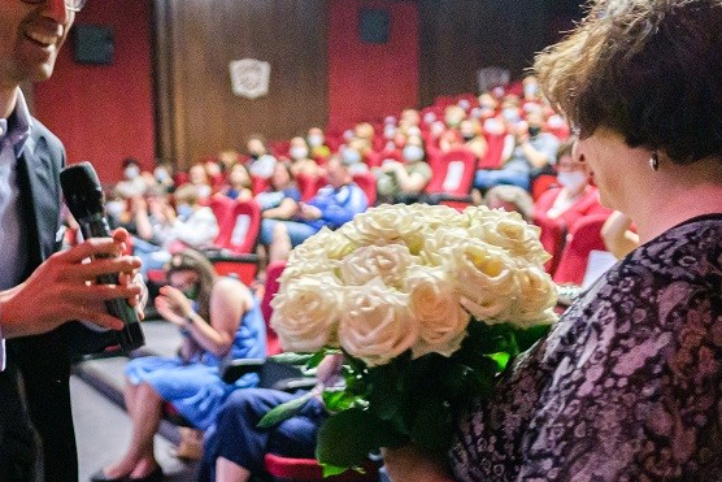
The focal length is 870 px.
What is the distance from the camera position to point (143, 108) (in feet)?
35.4

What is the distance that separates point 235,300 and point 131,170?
22.3 feet

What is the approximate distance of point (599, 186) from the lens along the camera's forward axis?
3.05 ft

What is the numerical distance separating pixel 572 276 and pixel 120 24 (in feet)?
27.8

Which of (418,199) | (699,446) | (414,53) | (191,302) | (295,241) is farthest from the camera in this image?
(414,53)

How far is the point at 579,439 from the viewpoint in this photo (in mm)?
734

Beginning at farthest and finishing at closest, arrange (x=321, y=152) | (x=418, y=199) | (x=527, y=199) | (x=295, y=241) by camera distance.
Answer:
1. (x=321, y=152)
2. (x=418, y=199)
3. (x=295, y=241)
4. (x=527, y=199)

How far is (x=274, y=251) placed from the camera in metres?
5.85

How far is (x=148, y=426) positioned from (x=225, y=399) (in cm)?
61

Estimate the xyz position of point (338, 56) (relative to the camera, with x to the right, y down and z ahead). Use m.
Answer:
(-0.33, -2.48, 12.06)

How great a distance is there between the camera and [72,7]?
115 centimetres

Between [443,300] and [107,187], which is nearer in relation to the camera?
[443,300]

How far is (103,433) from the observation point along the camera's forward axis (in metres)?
3.92

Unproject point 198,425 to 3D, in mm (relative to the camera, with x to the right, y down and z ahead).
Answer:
(-594, 674, 3107)

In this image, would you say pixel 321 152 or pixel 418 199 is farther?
pixel 321 152

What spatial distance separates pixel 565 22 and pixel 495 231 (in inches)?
525

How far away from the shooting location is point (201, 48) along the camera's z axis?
1077 cm

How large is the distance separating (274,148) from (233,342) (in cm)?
788

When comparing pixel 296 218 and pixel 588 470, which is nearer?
pixel 588 470

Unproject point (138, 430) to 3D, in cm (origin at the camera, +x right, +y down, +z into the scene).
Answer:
(-86, 73, 326)

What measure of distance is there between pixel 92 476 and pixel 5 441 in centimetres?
235

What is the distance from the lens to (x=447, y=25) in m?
12.7

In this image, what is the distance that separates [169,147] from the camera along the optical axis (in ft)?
34.6
